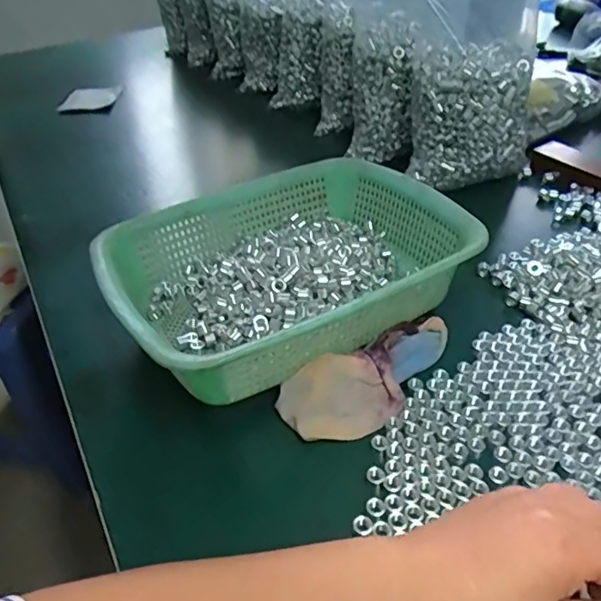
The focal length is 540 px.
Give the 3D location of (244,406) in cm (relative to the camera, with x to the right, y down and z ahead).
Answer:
(-4.3, 8.1, 41.5)

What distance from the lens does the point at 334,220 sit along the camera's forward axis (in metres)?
0.575

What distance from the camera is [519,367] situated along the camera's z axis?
0.430 m

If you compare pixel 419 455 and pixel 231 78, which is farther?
pixel 231 78

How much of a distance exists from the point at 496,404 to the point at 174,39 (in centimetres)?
95.6

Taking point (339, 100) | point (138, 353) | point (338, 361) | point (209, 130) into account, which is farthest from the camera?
point (209, 130)

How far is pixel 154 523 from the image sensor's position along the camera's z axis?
38.4 cm

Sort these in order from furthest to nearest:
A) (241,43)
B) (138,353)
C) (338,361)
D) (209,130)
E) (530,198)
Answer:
(209,130), (241,43), (530,198), (138,353), (338,361)

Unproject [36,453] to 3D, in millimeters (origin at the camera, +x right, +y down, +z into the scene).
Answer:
(-645, 375, 1324)

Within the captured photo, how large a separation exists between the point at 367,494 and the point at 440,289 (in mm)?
186

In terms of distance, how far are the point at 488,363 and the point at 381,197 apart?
203mm

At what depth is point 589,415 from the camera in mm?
391

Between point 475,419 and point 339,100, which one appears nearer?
point 475,419

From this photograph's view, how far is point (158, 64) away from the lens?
1.077 m

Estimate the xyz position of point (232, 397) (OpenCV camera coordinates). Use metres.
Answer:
(-0.050, 0.071, 0.396)

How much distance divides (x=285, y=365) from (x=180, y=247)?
0.627 feet

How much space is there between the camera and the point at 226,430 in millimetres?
412

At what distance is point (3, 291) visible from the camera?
1111mm

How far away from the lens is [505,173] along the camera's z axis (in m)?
0.653

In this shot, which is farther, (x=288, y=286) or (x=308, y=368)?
(x=288, y=286)

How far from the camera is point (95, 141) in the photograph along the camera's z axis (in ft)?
3.113

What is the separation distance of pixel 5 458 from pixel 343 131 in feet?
3.687

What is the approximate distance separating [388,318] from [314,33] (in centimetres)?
51.7
